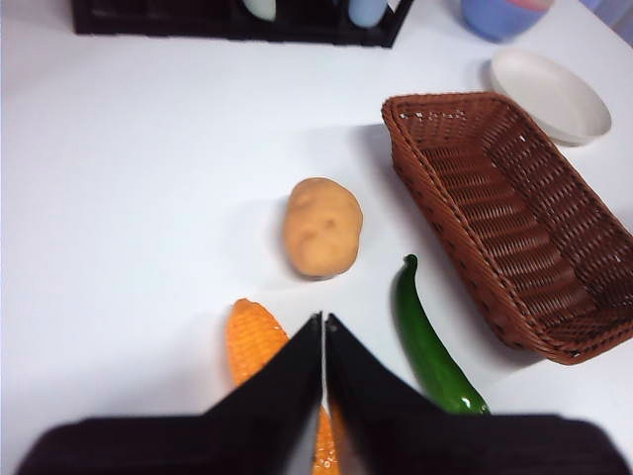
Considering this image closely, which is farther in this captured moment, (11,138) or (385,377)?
(11,138)

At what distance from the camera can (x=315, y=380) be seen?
109 millimetres

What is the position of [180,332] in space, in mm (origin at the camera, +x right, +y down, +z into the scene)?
(-101, 66, 318)

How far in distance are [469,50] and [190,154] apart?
0.496 metres

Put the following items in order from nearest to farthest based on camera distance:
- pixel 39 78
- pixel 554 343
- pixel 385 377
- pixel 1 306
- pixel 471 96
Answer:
pixel 385 377 < pixel 1 306 < pixel 554 343 < pixel 39 78 < pixel 471 96

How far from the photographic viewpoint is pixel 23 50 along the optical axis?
16.78 inches

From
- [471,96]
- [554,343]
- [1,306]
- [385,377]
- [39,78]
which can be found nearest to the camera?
[385,377]

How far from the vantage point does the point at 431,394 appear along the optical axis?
33.2 cm

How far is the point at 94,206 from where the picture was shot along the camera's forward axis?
1.162ft

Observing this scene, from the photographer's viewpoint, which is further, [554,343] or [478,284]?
[478,284]

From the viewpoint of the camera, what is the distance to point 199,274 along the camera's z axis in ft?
1.139

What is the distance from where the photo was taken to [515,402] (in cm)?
35.9

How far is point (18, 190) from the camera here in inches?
13.50

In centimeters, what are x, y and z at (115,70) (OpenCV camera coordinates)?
(-20.7, -16.6, 44.7)

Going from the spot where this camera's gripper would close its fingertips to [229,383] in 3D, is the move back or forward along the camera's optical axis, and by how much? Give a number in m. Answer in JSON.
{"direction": "forward", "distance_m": 0.176}

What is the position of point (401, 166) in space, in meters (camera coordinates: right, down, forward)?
(0.077, -0.071, 0.446)

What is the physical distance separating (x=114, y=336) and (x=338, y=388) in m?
0.253

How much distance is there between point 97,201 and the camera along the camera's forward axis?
1.173ft

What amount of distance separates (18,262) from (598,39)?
104.2 cm

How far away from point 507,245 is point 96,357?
36.4cm

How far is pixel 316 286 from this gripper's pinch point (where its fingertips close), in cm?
23.9

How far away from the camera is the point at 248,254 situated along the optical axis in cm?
37.1

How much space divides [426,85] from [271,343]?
1.501 ft

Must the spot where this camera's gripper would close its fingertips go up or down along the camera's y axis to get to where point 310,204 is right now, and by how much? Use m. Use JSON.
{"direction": "up", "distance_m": 0.053}

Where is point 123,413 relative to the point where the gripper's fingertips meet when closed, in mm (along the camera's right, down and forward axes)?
(-123, 81, 145)

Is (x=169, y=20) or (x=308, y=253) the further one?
(x=169, y=20)

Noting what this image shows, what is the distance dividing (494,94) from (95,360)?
454 millimetres
